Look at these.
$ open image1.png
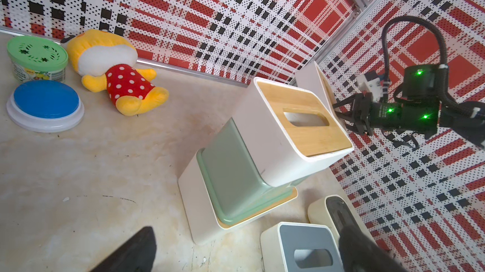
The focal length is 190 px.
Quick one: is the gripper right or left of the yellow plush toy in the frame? Right
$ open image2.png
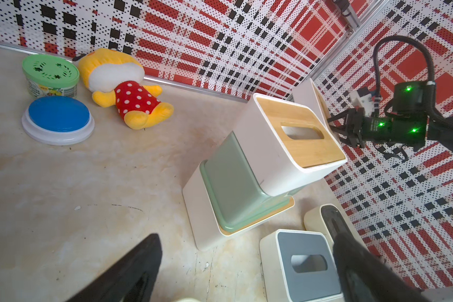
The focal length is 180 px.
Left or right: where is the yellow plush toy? Left
